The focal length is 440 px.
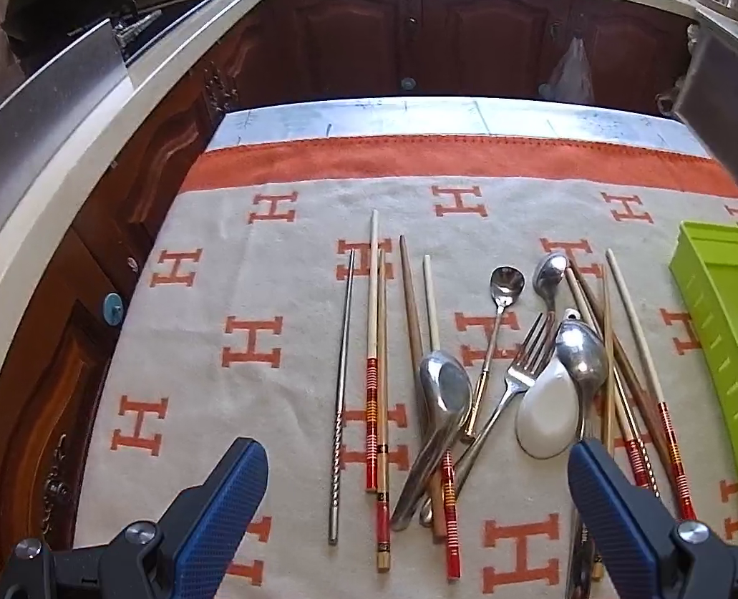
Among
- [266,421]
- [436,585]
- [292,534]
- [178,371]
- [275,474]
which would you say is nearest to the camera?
[436,585]

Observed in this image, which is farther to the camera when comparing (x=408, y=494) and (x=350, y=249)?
(x=350, y=249)

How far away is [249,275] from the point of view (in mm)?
356

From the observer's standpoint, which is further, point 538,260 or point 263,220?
point 263,220

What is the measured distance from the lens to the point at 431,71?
1.008 meters

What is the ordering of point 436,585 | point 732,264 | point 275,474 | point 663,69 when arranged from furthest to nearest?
1. point 663,69
2. point 732,264
3. point 275,474
4. point 436,585

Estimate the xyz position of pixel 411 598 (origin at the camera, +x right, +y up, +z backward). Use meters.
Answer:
(0.019, -0.163, -0.199)

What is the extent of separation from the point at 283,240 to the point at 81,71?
0.338m

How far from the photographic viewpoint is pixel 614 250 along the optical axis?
35.6cm

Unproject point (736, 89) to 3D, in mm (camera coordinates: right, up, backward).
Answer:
(816, 503, -654)

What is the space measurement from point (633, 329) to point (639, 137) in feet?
1.186

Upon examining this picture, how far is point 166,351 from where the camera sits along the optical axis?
1.027 feet

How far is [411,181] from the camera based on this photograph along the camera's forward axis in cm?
42.4

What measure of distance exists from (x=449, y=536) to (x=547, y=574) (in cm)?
6.3

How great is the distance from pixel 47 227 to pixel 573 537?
0.461 metres

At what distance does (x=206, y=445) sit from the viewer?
26.5cm

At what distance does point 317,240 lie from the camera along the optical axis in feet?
1.239

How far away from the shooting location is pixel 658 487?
221 millimetres

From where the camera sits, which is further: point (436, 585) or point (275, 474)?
point (275, 474)

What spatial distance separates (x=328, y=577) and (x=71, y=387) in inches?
12.78

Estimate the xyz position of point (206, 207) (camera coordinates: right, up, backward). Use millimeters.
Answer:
(-166, 94, -420)

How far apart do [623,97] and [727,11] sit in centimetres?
46.9

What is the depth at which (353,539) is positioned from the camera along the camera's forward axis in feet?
0.734
